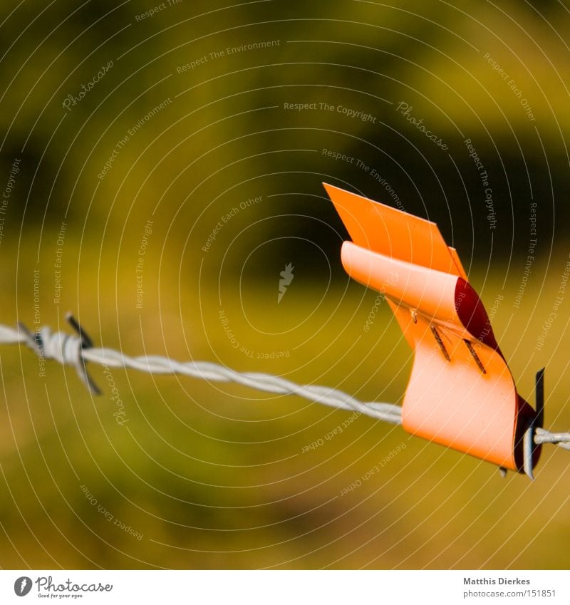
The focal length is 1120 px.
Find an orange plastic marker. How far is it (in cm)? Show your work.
Position in the image: (437, 333)
Edges: (333, 186), (516, 470)
Span in pixels = √((516 − 333)² + (470 − 186)²) = 338 px
Real span ≈ 7.6 cm
Distance = focal length × real span / span in pixels = 1120 × 7.6 / 338 = 25.2 cm
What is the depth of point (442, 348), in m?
0.256
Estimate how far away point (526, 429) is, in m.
0.255
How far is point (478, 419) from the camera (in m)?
0.256
